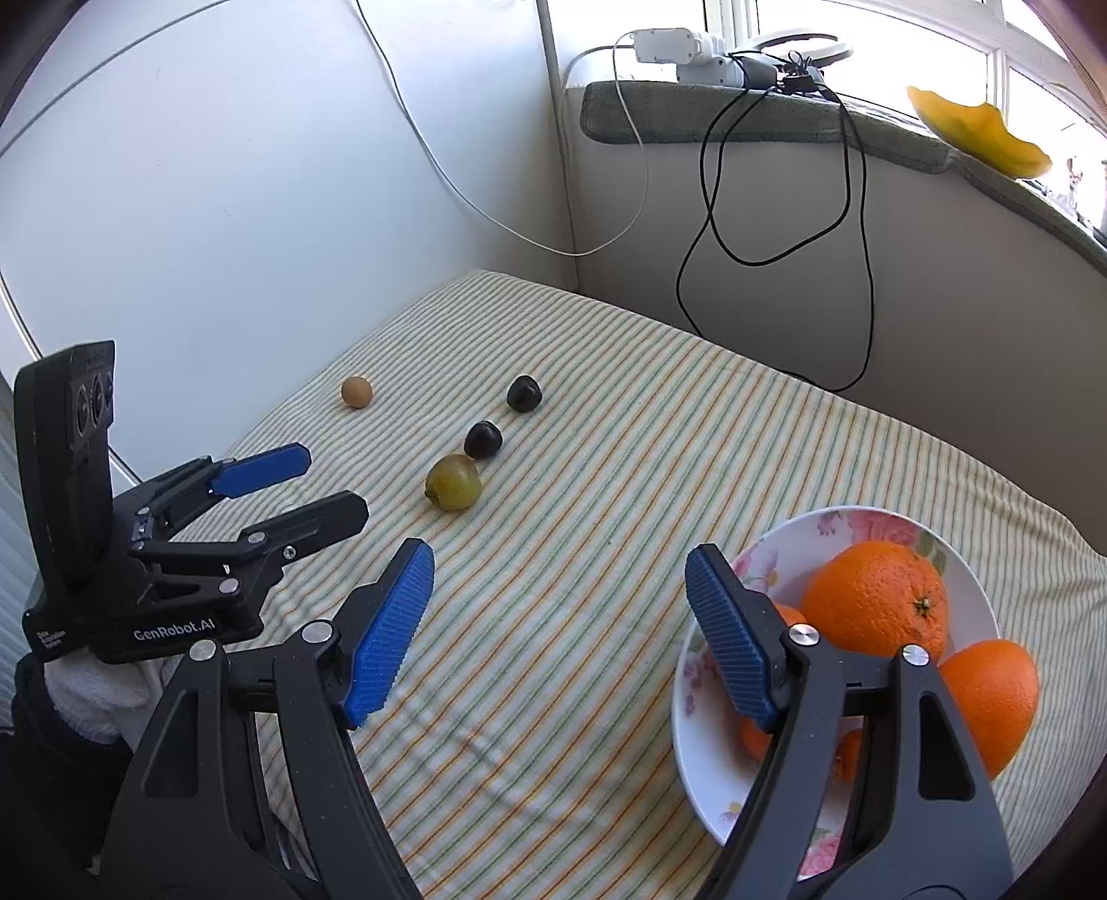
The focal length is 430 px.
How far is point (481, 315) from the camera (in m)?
0.384
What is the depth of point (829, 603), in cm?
12.9
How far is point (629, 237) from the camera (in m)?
0.500
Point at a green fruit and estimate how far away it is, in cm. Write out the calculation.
Pixel: (451, 479)
Edge pixels: (445, 456), (458, 510)
Size in the image = √((458 - 445)² + (510 - 456)²) = 56 px
Physical size ≈ 3.2 cm
Distance = focal length × physical size / size in the image = 430 × 3.2 / 56 = 24.6 cm
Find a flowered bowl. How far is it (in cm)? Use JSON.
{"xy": [778, 567], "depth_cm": 16.8}
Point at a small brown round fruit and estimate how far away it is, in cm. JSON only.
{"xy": [355, 388], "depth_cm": 31.6}
